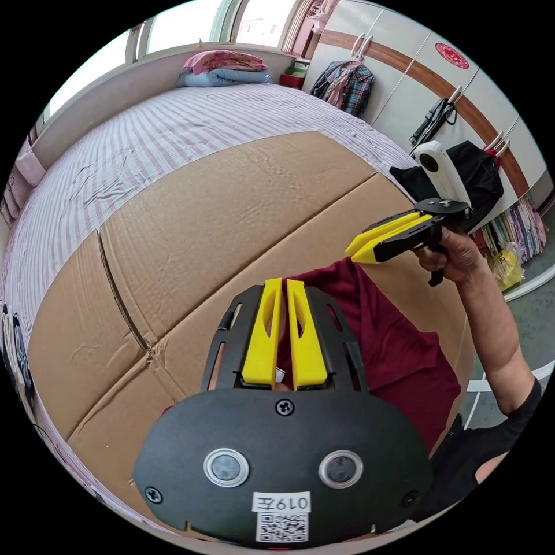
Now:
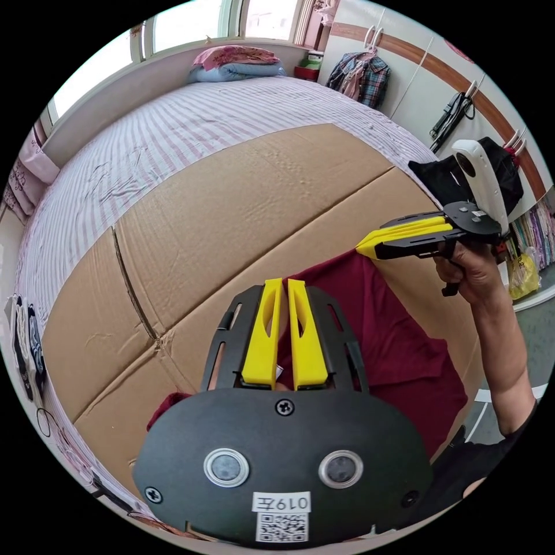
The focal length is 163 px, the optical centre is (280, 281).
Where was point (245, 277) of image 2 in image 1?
[240, 280]
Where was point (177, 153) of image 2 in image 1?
[164, 156]
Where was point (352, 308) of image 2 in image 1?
[348, 307]
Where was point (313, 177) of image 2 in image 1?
[302, 182]
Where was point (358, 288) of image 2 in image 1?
[352, 287]
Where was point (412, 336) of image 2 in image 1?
[405, 331]
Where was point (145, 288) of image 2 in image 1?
[133, 294]
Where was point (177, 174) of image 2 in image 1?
[166, 177]
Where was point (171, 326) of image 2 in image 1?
[164, 335]
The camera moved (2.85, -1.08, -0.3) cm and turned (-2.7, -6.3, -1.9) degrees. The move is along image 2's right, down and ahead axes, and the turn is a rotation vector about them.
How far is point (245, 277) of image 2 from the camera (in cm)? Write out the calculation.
Match in image 1: (240, 280)
Lens distortion: small
With the camera's turn undone = (240, 280) rotated by (2.7, 6.3, 1.9) degrees = (259, 271)
Disparity in x = 259 − 245 = 14 px
Pixels from centre = 259 − 280 = -21 px
Depth = (focal length × move right − pixels from centre × move ahead) ÷ disparity = (163 × 2.85 − (-21) × (-0.3)) ÷ 14 = (464.55 − 6.3) ÷ 14 = 458.25 ÷ 14 = 32.7 cm
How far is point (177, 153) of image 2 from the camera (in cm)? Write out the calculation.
Match in image 1: (164, 156)
Lens distortion: too large to triangulate
Estimated depth ≈ 46.0 cm
